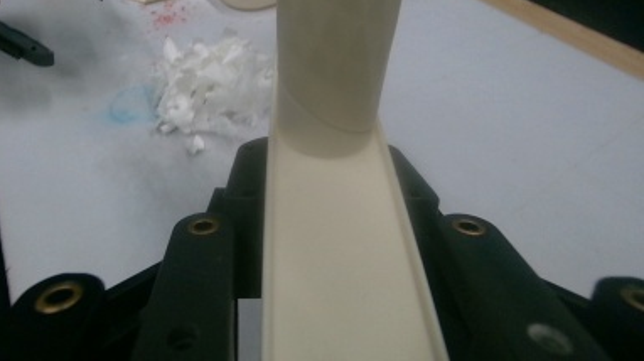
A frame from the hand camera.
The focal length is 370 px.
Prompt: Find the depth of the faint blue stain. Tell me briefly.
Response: Close to 28.4 centimetres.

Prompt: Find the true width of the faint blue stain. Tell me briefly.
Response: It's about 3.1 centimetres across.

